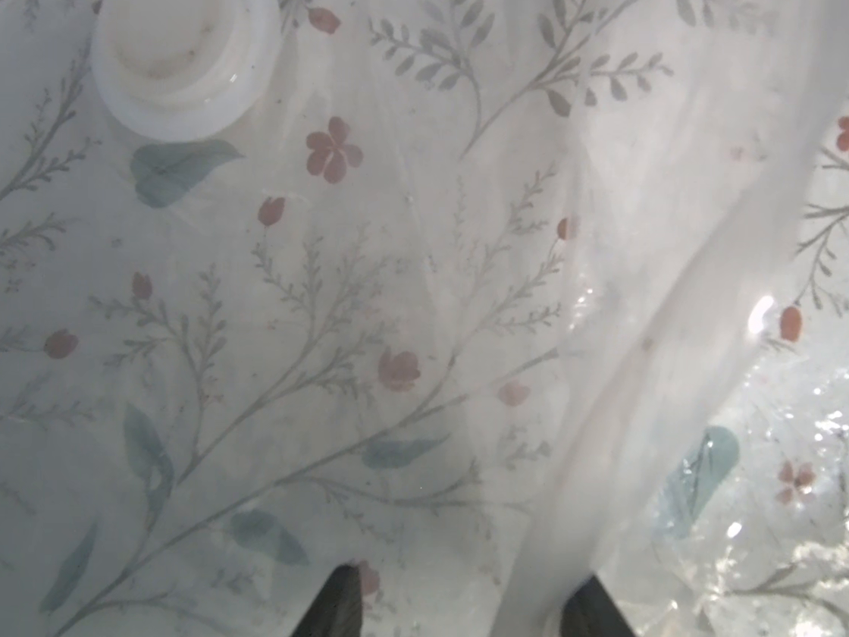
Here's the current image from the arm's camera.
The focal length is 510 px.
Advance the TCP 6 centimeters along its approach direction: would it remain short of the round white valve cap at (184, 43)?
yes
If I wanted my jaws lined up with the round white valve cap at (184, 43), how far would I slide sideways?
3.0 inches left
